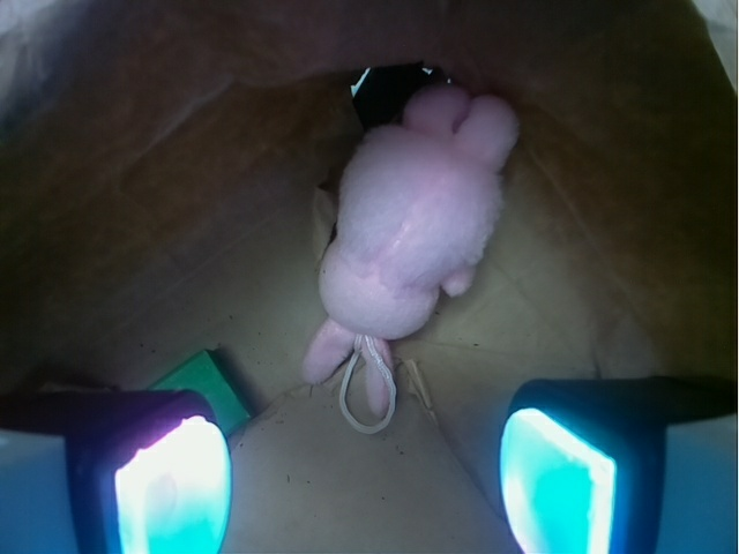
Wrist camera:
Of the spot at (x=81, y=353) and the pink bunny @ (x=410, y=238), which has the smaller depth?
pink bunny @ (x=410, y=238)

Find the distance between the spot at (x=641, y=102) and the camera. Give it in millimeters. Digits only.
74

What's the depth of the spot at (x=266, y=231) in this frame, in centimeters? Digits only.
15.2

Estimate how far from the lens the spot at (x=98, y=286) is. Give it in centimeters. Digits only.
13.9

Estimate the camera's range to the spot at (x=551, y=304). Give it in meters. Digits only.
0.140

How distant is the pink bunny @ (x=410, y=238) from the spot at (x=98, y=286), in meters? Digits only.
0.119

